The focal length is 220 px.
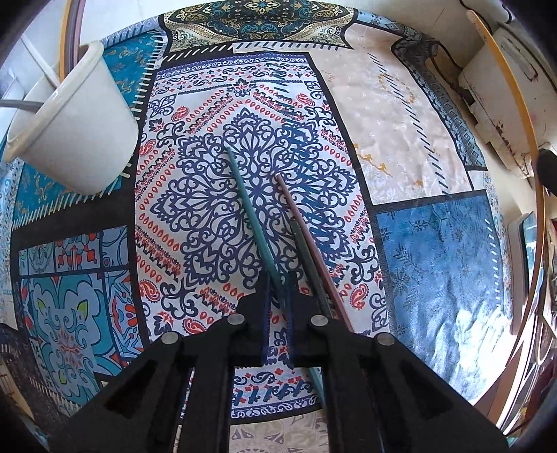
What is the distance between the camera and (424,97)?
0.657ft

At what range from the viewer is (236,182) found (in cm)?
13.9

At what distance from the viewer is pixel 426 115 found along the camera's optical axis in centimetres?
18.9

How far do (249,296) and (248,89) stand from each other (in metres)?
0.17

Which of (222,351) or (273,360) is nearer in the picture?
(222,351)

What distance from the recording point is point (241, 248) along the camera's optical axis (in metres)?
0.13

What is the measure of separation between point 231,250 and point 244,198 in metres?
0.03

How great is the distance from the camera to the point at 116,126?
10.4cm

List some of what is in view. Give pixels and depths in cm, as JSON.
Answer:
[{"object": "patterned mat", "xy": [435, 251], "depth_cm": 14.7}, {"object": "brown chopstick", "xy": [303, 223], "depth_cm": 13.6}, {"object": "green chopstick", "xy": [243, 195], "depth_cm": 13.6}]

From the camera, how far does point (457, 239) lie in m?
0.15

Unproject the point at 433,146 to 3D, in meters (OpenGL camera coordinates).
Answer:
(0.170, 0.087, -0.177)

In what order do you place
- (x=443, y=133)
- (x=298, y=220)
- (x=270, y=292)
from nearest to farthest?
1. (x=270, y=292)
2. (x=298, y=220)
3. (x=443, y=133)

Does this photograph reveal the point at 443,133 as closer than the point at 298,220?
No

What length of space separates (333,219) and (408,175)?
8.9 cm

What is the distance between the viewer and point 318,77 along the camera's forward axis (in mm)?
176

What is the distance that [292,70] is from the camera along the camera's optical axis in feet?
0.57

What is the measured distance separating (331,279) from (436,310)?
109 mm

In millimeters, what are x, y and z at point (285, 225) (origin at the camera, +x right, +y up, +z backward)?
(5, 1, -137)
